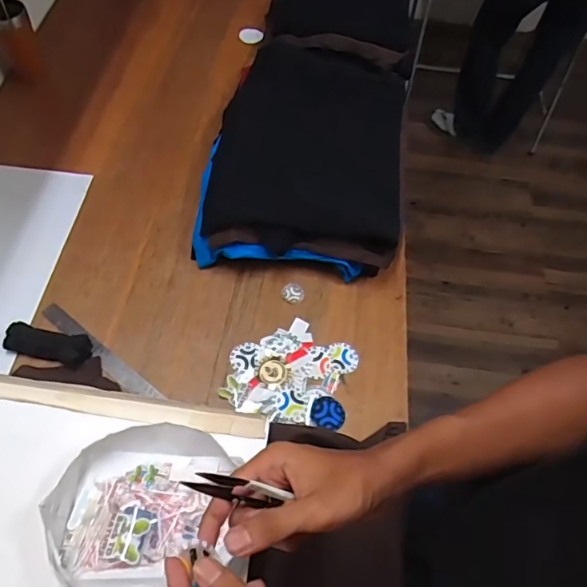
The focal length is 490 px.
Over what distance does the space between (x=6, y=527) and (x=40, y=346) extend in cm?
32.4

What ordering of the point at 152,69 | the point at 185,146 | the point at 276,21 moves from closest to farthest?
the point at 185,146
the point at 152,69
the point at 276,21

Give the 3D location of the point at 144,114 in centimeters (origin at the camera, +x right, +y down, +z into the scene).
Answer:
(-31.5, -37.7, 104.1)

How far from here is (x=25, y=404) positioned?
0.561 m

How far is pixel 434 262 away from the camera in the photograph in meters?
1.851

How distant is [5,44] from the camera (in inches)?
40.30

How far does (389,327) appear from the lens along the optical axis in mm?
823

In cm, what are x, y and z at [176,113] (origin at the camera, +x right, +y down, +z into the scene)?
(-25.1, -38.6, 105.6)

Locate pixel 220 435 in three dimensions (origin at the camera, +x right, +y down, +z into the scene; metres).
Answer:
(-0.082, 0.160, 0.554)

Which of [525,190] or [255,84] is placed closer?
[255,84]

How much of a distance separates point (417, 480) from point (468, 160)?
2.009 m

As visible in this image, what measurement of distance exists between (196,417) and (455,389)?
48.86 inches

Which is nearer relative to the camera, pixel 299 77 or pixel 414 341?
pixel 299 77

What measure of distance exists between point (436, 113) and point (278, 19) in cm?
97.6

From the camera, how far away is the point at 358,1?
145.9cm

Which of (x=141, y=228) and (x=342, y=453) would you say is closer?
(x=342, y=453)

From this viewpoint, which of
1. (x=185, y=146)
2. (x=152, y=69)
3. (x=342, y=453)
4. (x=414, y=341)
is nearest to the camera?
(x=342, y=453)

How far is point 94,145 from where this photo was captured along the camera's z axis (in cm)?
98.0

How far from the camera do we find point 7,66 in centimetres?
106.5

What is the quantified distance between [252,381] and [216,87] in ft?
2.278

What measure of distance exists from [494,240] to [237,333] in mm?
1478

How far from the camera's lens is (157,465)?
21.14 inches

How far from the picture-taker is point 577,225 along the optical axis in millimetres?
2083
